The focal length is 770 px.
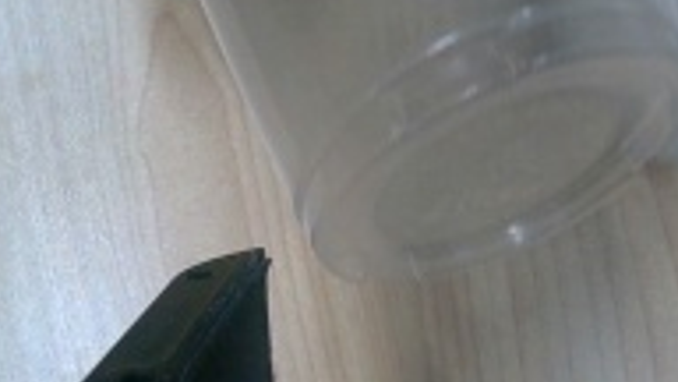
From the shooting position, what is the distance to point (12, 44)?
7.82 inches

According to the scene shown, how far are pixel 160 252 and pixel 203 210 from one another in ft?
0.049

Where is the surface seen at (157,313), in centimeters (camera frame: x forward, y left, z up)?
(8.7, 2.0, -1.4)

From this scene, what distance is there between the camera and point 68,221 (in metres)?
0.198

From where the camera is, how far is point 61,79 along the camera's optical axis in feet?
0.652

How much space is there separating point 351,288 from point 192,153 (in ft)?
0.172

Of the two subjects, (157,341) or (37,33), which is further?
(37,33)

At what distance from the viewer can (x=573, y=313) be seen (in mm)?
203

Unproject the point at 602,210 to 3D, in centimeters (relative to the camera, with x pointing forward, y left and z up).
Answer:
(20.5, -7.2, -0.5)

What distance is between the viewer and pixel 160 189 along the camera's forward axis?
199 millimetres

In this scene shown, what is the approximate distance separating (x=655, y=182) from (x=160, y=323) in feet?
0.534

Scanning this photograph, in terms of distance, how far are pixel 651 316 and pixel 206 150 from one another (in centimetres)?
12.8

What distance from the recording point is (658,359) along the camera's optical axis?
20.4cm

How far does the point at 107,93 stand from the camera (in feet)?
0.654

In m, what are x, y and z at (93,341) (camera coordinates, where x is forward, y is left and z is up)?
(0.197, 0.061, -0.038)

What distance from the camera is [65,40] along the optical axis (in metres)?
0.199

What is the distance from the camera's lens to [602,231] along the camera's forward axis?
0.204 m

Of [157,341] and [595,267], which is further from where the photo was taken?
[595,267]

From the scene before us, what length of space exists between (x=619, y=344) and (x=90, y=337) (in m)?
0.140

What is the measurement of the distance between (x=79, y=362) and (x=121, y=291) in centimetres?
2.1

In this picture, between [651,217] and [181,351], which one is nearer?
[181,351]
